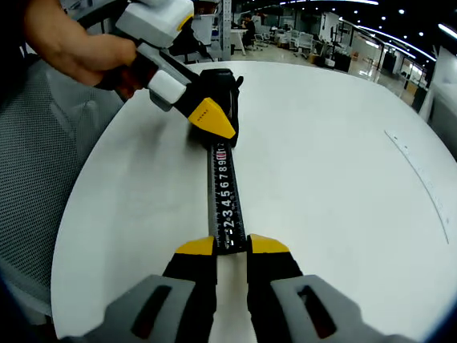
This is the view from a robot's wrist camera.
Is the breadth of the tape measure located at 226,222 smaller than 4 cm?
Yep
